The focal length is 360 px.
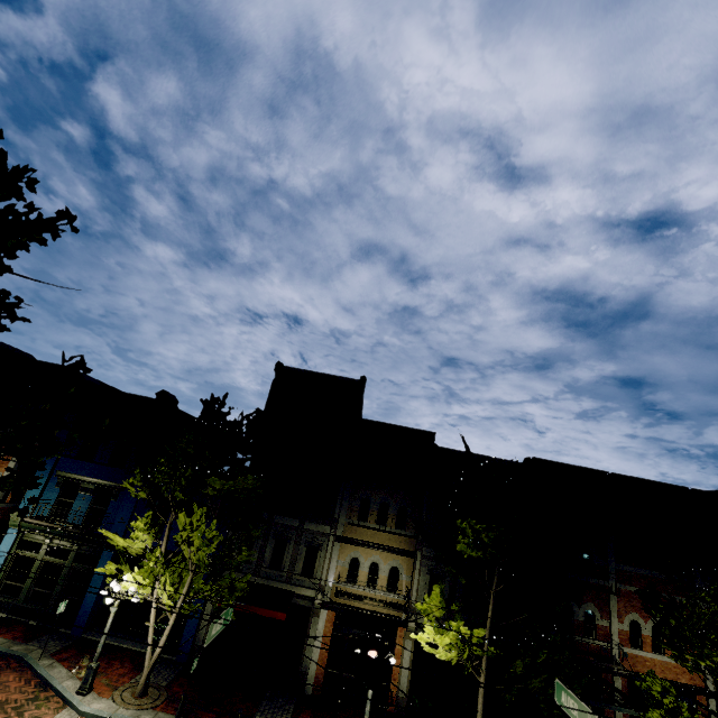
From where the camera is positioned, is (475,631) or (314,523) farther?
(314,523)

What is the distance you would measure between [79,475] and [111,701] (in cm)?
1046

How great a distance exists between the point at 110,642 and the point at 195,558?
7.19m

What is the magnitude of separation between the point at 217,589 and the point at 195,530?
230 cm

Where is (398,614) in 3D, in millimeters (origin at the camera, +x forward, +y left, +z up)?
(16906, -1876, -12019)

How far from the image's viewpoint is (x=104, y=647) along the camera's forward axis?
15.7 metres

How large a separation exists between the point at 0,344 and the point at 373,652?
33.4 meters

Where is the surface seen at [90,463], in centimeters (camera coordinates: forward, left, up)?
(1914, 1433, -559)

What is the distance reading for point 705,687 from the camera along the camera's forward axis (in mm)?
15836

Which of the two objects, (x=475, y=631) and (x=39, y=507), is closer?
(x=475, y=631)

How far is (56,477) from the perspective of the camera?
18.9 metres

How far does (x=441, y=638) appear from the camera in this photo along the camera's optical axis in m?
12.1

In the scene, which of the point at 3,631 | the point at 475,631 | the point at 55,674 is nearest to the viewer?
the point at 475,631

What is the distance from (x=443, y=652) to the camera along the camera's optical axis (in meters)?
12.4

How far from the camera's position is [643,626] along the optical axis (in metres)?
16.6

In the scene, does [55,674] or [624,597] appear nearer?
[55,674]

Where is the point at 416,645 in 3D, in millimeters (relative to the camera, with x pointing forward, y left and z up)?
(16297, -2623, -13012)

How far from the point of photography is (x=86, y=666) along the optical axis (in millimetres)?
14148

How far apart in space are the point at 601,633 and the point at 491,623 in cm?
723

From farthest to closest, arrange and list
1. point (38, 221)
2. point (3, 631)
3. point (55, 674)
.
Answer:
point (3, 631) > point (55, 674) > point (38, 221)

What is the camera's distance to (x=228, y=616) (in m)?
9.34

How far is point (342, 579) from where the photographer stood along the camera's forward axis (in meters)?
17.4

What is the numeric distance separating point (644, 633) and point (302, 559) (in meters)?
16.2
